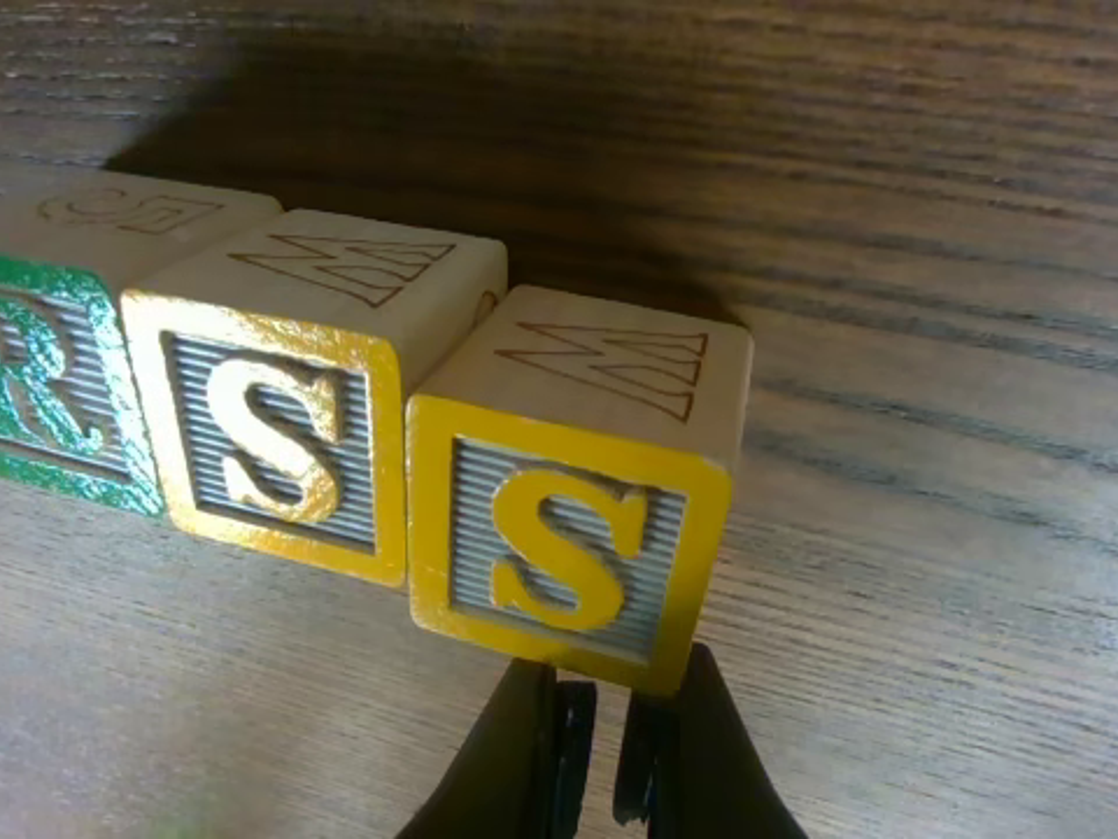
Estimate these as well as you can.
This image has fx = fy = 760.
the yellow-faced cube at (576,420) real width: 0.030 m.
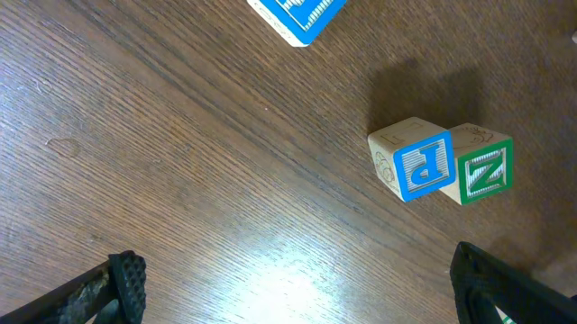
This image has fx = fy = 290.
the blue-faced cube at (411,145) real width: 0.039 m.
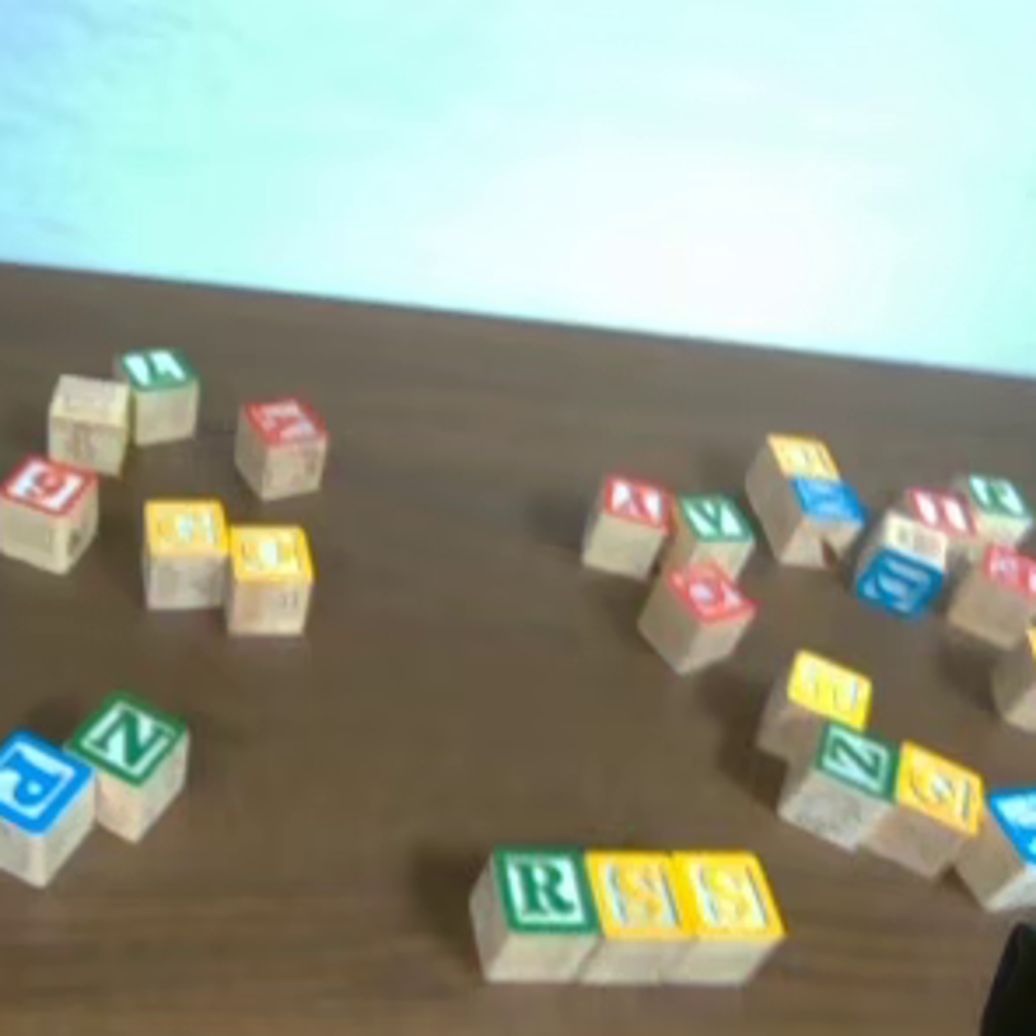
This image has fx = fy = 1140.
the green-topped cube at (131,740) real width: 0.038 m.
